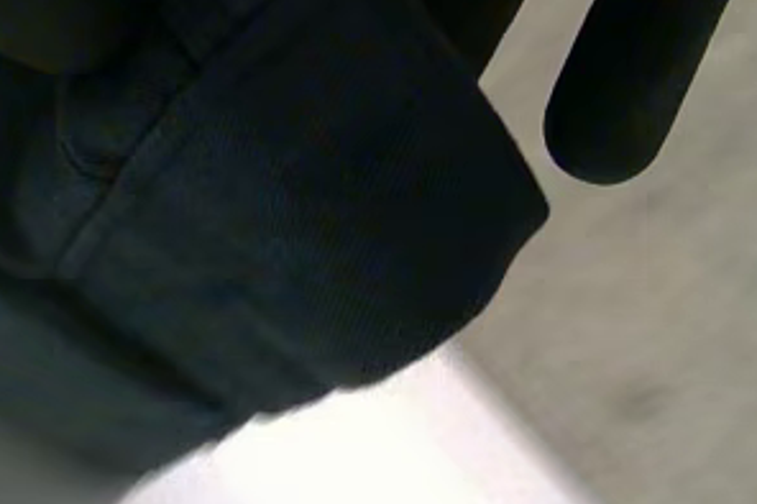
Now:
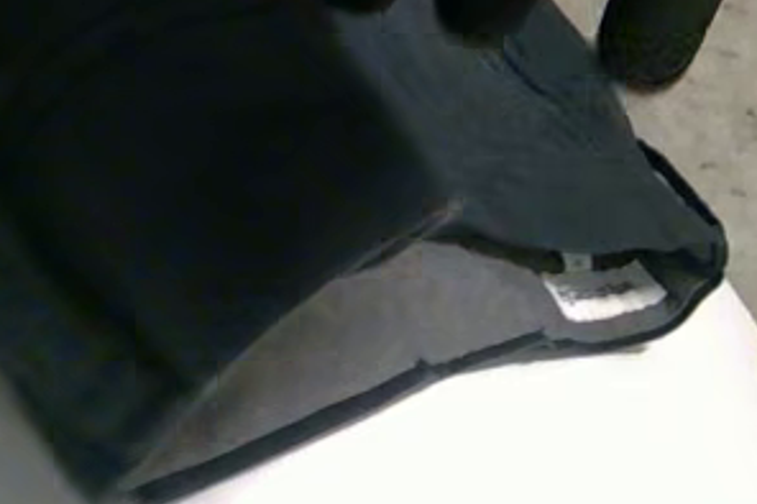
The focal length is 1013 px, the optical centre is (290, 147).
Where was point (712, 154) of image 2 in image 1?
[585, 436]
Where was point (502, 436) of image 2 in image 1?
out of view
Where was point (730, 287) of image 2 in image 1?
out of view
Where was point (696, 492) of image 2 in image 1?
out of view
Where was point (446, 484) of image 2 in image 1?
out of view
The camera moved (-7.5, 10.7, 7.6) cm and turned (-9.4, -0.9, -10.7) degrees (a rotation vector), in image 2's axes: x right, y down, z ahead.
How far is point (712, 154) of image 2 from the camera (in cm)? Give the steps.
Match in image 1: (585, 436)
Lens distortion: small
Corrected for the turn = (585, 436) rotated by (9.4, 0.9, 10.7) degrees = (549, 313)
Shift in x = 549 - 712 = -163 px
Pixels from centre = 549 - 290 = 259 px
Depth = (focal length × move right - pixels from centre × move ahead) / shift = (1013 × (-7.5) - 259 × 7.6) / (-163) = (-7597.5 - 1968.4) / (-163) = -9565.9 / (-163) = 58.7 cm
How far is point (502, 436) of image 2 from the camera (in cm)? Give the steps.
Match in image 1: out of view, so can't triangulate
Depth ≈ 24.7 cm
